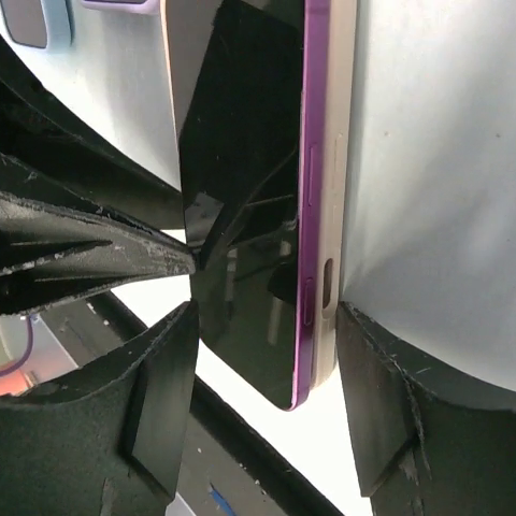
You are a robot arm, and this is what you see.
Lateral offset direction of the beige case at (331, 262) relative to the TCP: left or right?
right
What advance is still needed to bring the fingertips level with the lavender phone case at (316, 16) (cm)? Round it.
about 3cm
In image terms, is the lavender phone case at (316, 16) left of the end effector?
no
